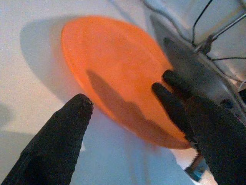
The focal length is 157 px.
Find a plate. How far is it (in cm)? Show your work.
Location: (115, 66)
Edges: (85, 17), (177, 148)
Span in the image = sqrt((177 - 85)^2 + (148 - 17)^2) = 160 px
Physical span ≈ 21.1 cm
Depth = focal length * physical span / span in the image = 157 * 21.1 / 160 = 20.7 cm
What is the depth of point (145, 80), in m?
0.25
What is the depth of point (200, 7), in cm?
54.2
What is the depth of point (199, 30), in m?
0.61
